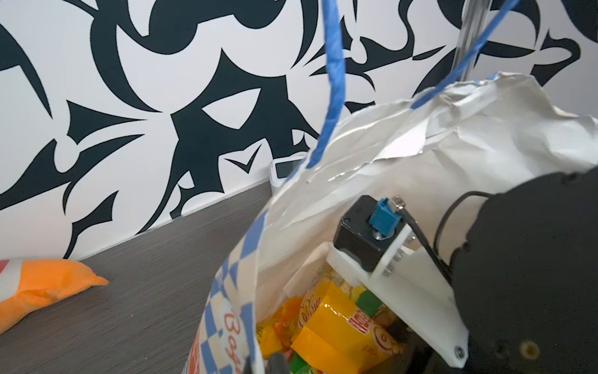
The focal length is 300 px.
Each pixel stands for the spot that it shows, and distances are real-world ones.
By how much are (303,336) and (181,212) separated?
0.43 meters

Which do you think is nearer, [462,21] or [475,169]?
[475,169]

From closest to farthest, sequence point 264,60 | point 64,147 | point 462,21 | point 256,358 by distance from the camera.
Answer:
point 256,358
point 64,147
point 264,60
point 462,21

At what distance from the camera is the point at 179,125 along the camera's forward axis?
1.706ft

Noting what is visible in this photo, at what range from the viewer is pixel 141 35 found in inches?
16.93

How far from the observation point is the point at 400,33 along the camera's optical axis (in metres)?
0.69

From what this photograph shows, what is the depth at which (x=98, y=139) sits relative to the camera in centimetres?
45.7

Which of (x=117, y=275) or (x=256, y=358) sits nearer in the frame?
(x=256, y=358)

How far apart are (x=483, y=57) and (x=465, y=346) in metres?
0.80

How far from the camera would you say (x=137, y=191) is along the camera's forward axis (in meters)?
0.53

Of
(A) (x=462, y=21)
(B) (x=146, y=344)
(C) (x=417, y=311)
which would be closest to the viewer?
(C) (x=417, y=311)

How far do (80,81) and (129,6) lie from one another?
12.4 cm

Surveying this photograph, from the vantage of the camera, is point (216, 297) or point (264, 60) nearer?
point (216, 297)

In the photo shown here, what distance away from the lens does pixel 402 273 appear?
0.18 metres

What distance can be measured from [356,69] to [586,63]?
414 millimetres

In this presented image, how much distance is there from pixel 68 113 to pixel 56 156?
69mm

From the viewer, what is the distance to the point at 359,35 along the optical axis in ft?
2.11

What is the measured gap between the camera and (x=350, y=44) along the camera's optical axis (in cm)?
64.0

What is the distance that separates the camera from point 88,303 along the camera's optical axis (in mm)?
422

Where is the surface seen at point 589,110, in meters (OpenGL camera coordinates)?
(0.554, 0.135, -0.657)

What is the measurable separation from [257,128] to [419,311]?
0.49 metres

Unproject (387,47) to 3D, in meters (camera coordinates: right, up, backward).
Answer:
(0.185, 0.282, -0.694)

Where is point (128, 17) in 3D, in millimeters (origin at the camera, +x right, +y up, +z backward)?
(-246, 226, -411)
